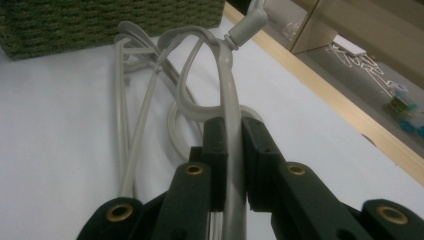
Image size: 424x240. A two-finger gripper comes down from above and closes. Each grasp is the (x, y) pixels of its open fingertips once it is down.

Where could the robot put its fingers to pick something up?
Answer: [[152, 153], [207, 144]]

